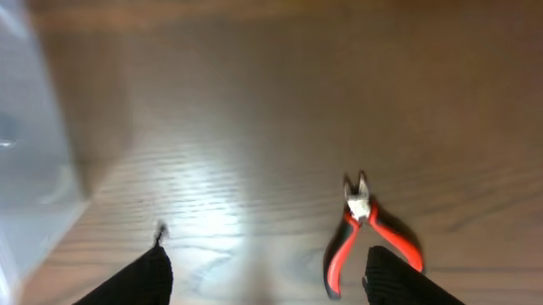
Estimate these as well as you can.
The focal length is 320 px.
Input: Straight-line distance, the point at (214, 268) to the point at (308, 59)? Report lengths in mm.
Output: ~185 millimetres
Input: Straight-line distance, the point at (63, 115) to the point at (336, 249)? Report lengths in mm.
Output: ~229 millimetres
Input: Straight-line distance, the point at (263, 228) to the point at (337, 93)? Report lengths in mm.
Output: ~119 millimetres
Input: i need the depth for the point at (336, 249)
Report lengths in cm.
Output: Its depth is about 26.3 centimetres.
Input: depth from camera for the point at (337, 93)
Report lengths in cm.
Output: It's roughly 22.1 centimetres from the lens.
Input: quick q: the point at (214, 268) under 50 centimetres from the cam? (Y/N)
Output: Y
